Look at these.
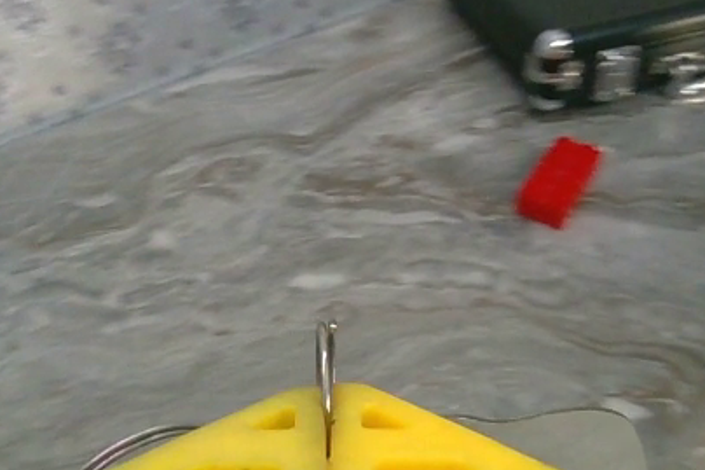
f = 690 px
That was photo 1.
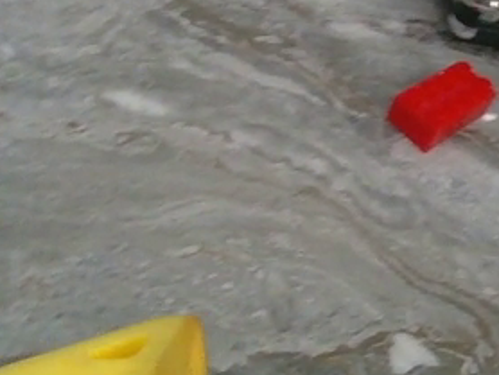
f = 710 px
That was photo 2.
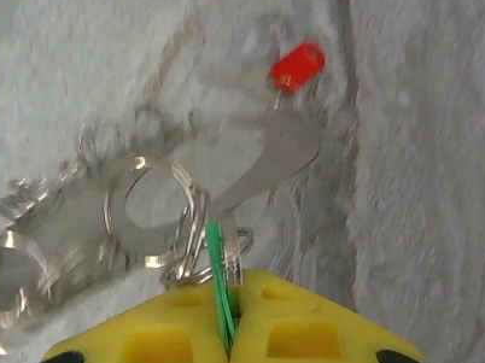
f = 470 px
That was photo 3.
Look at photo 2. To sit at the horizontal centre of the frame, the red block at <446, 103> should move left.
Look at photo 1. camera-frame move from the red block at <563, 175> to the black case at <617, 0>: 61 millimetres to the right, 125 millimetres up and 57 millimetres forward
